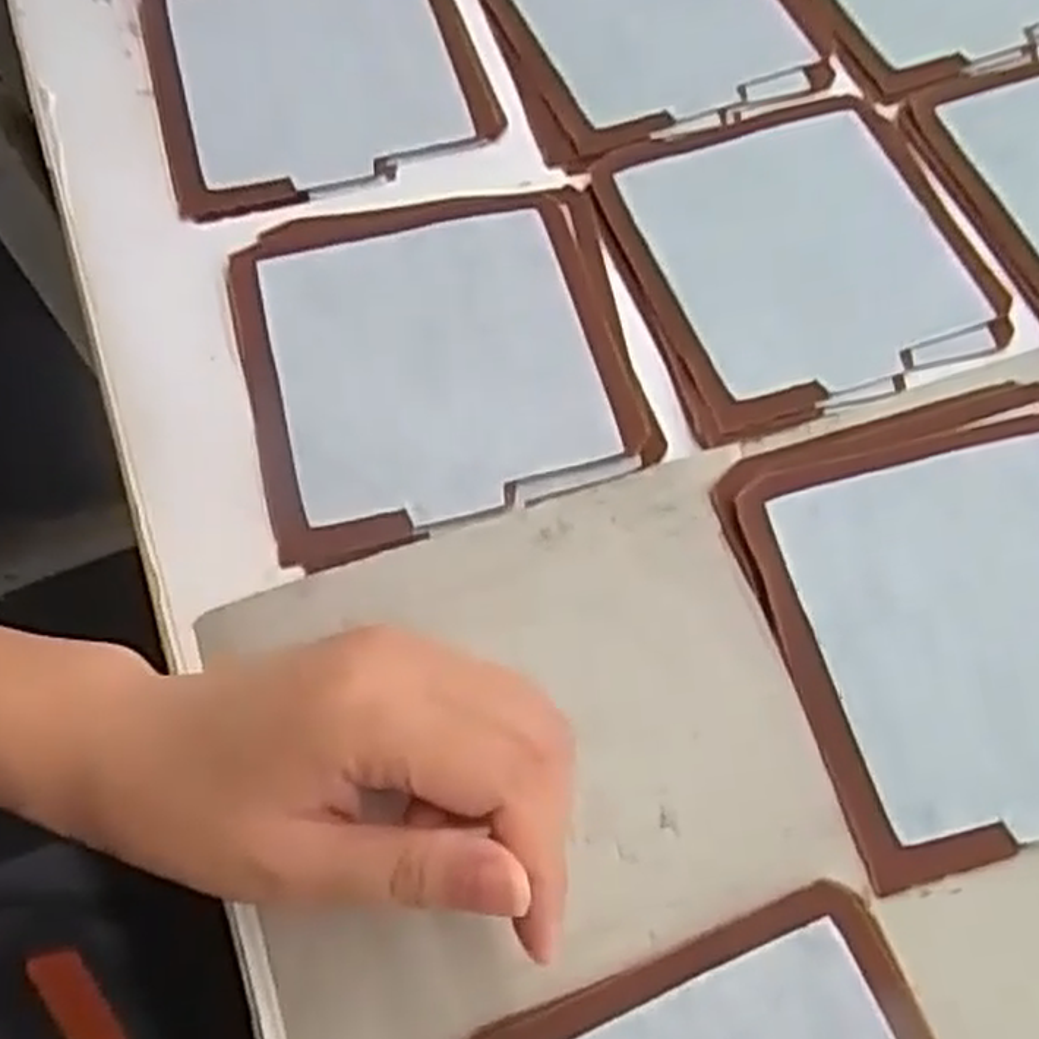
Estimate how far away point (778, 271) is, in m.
0.40
